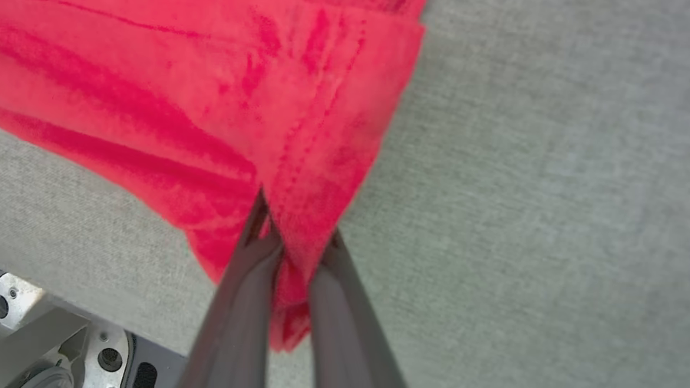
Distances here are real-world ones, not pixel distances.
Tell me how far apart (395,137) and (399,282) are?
0.153 feet

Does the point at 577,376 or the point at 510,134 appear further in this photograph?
the point at 577,376

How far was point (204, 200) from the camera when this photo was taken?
0.115m

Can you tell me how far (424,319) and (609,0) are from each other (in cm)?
10.4

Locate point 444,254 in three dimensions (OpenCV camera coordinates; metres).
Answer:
(0.030, 0.018, 0.123)

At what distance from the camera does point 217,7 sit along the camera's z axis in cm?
9.9

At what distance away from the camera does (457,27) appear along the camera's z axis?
0.104 m

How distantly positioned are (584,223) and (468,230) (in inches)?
1.25

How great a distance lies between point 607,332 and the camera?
12.8 centimetres

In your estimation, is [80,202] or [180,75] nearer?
[180,75]

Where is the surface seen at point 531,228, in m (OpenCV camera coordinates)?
(0.054, 0.010, 0.119)

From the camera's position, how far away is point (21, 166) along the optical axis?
12.1 cm

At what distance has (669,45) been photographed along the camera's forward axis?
105mm

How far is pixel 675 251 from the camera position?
4.70 inches

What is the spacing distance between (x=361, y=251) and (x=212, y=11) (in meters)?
0.085

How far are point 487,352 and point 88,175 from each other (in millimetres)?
148

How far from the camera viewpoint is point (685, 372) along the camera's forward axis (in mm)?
131

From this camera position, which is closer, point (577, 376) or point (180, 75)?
point (180, 75)

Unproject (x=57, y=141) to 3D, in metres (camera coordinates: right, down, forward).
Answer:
(-0.100, -0.018, 0.115)

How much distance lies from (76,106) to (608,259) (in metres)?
0.171

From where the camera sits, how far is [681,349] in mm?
128
